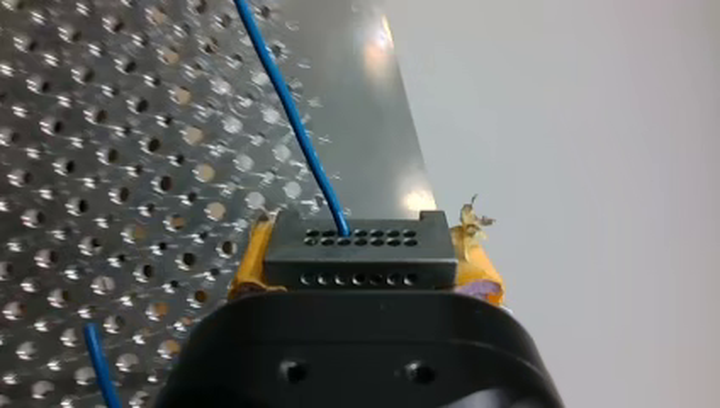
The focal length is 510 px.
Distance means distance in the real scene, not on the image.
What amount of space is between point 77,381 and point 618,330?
11.90 inches

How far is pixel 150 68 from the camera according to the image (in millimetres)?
248

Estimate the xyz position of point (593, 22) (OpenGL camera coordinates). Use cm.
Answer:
(13.5, 10.7, -29.4)

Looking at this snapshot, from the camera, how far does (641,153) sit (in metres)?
0.304

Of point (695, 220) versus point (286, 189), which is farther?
point (695, 220)

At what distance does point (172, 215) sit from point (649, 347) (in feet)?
0.961

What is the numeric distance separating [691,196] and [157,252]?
1.021ft

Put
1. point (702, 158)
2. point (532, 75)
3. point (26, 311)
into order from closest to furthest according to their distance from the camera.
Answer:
point (26, 311) → point (532, 75) → point (702, 158)

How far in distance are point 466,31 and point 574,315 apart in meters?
0.177

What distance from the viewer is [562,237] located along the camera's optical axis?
29.9 cm

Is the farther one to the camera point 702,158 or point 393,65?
point 702,158

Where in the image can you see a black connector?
[357, 264]

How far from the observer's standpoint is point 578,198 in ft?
0.980

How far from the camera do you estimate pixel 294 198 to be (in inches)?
10.32

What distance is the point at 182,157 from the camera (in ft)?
0.832

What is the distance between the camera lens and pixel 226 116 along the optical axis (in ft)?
0.836

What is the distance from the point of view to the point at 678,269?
316mm

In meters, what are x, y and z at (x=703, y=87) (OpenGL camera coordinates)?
(0.210, 0.074, -0.309)

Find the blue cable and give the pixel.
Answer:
(292, 109)
